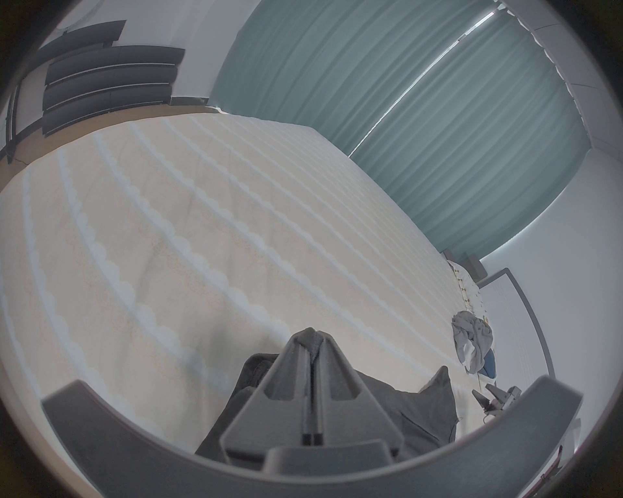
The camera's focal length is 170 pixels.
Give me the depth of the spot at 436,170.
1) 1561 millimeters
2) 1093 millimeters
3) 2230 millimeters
2)
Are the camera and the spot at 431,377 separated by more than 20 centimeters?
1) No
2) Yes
2)
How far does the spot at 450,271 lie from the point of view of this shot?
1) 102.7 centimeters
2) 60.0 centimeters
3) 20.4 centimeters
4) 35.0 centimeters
1)
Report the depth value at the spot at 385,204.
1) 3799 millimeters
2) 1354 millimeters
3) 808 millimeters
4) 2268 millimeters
3)
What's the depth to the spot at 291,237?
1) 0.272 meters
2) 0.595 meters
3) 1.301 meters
1)
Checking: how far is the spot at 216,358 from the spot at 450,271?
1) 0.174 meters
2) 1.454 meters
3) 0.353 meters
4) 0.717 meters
2)
